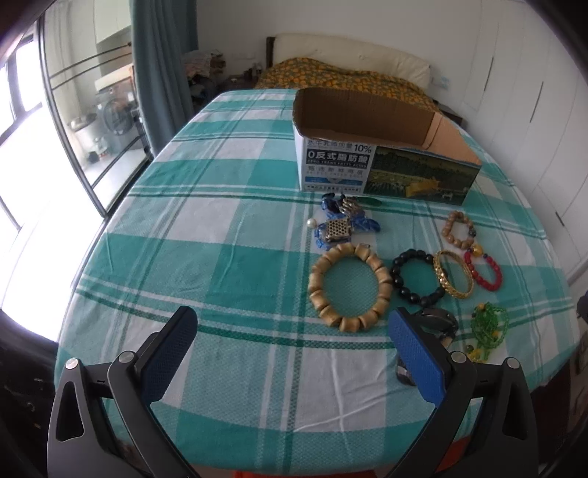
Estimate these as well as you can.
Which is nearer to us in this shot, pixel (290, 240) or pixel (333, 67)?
pixel (290, 240)
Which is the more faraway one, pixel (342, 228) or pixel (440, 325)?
pixel (342, 228)
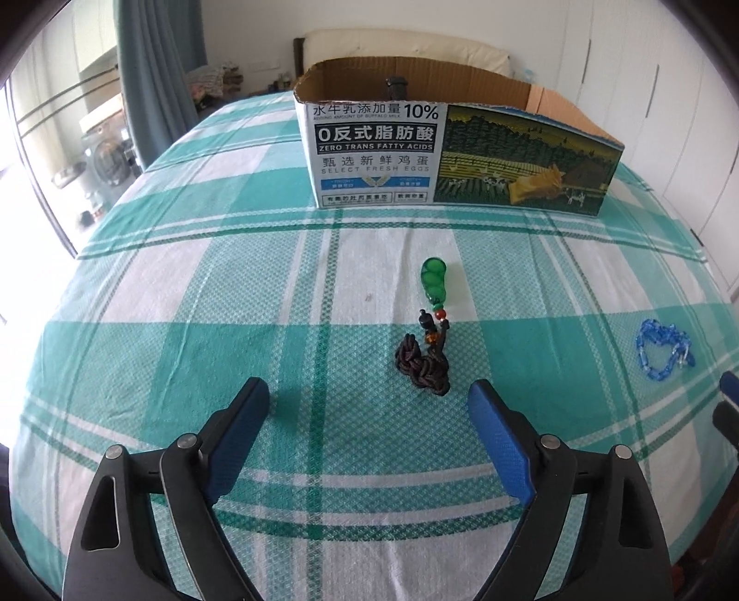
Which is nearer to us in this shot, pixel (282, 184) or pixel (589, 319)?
pixel (589, 319)
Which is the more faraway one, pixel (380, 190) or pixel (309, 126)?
pixel (380, 190)
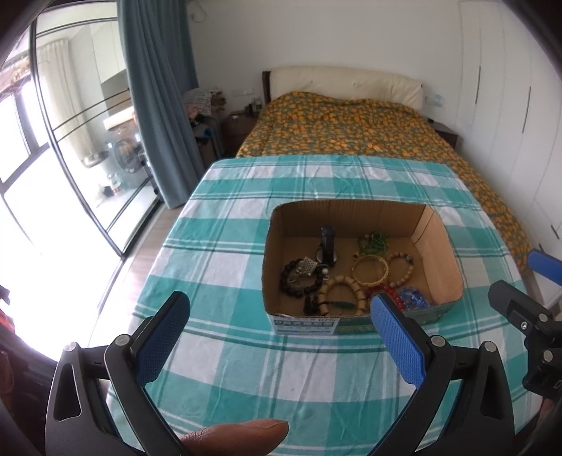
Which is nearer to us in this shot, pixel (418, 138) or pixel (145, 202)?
pixel (418, 138)
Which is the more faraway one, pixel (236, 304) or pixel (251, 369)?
pixel (236, 304)
